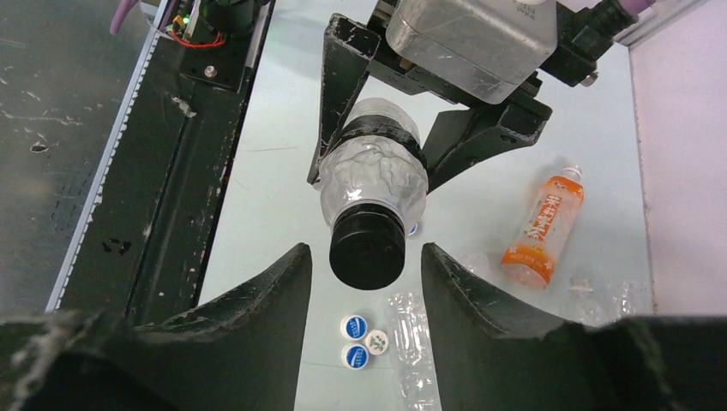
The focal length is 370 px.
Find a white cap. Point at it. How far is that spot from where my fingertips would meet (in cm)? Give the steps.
Where the fingertips would meet: at (364, 250), depth ≈ 14.9 cm
White cap: at (354, 354), depth ≈ 43.1 cm
Forward = object depth − fingertip depth = 43.1 − 14.9 = 28.2 cm
Right of the fingertips ≈ -1.4 cm
Down from the fingertips ≈ 15.7 cm
Straight-line distance = √(forward² + right² + down²) = √(28.2² + (-1.4)² + 15.7²) = 32.3 cm
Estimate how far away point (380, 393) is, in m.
0.443
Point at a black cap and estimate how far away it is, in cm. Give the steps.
Position in the image: (367, 240)
Opposite edges: (367, 204), (367, 289)
Size in pixels = 289 − 204 = 85 px
True size ≈ 3.4 cm
Depth = focal length × true size ÷ size in pixels = 370 × 3.4 ÷ 85 = 14.8 cm
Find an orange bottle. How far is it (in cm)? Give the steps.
Position in the image: (528, 265)
Opposite edges: (529, 217), (568, 233)
Size in pixels = √((568 − 529)² + (233 − 217)²) = 42 px
True size ≈ 5.8 cm
Depth = focal length × true size ÷ size in pixels = 370 × 5.8 ÷ 42 = 51.1 cm
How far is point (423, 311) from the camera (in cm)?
48.5
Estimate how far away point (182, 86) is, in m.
0.451
